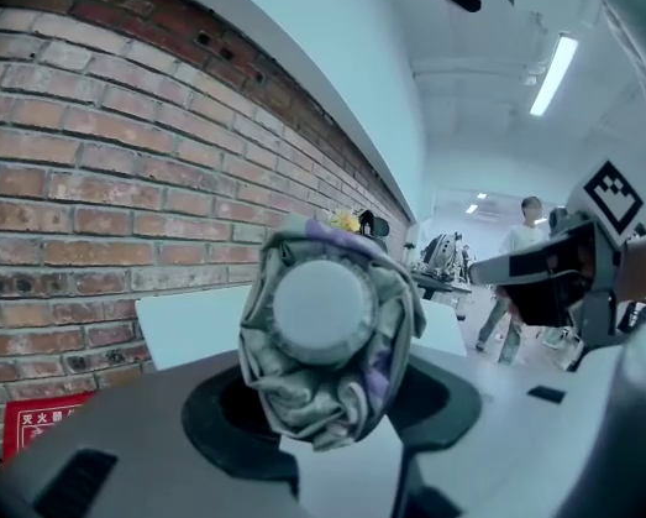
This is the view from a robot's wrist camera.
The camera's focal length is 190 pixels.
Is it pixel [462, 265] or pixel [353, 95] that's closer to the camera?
pixel [353, 95]
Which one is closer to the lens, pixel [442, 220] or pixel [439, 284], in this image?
pixel [439, 284]
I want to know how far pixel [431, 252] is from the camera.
169 centimeters
